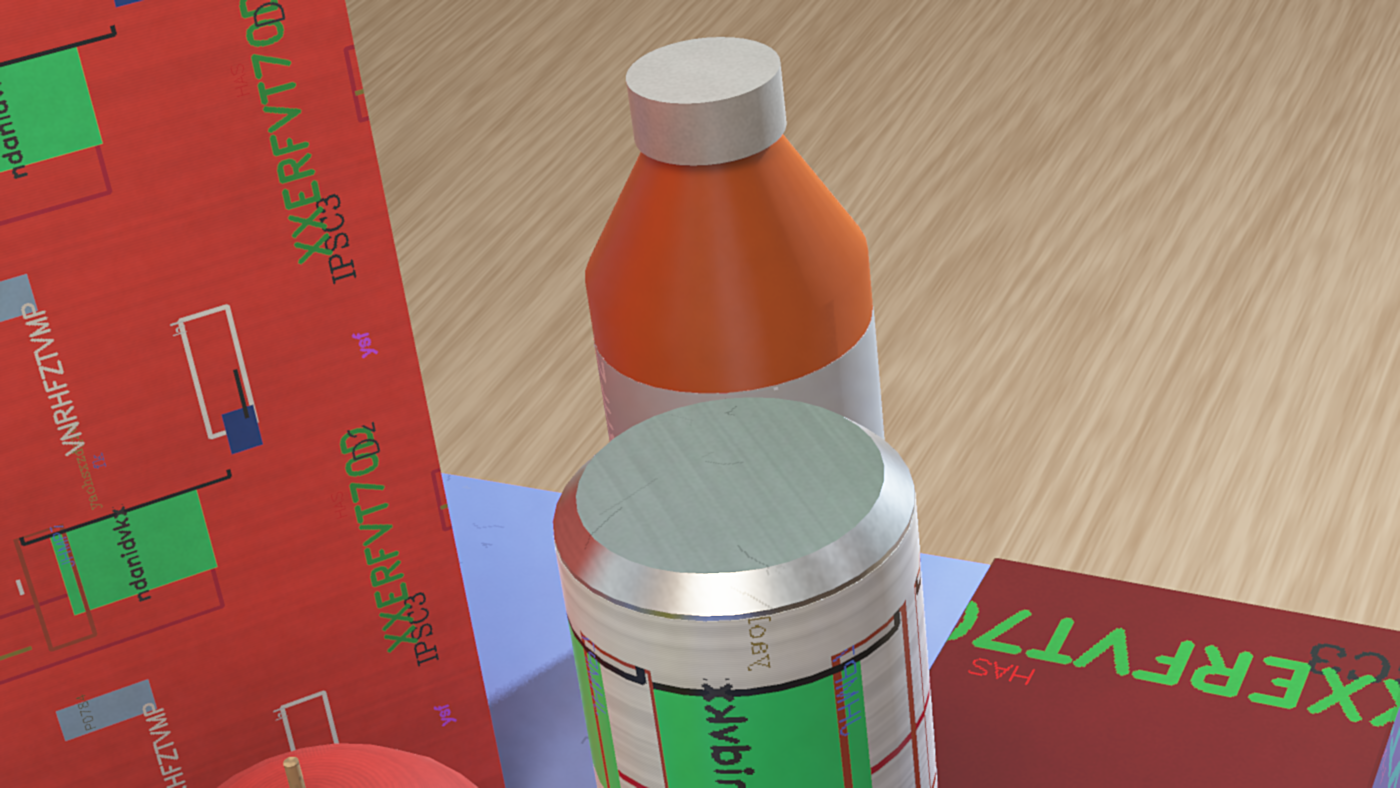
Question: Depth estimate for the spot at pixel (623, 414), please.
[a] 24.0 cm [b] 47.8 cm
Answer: [b]

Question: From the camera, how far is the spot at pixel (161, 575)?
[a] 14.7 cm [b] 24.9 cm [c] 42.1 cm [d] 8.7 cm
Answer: [c]

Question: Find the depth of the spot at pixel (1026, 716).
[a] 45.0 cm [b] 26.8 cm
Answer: [a]

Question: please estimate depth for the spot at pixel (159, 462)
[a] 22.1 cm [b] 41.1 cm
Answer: [b]

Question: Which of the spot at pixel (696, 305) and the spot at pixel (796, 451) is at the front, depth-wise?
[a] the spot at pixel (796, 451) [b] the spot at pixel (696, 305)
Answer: [a]

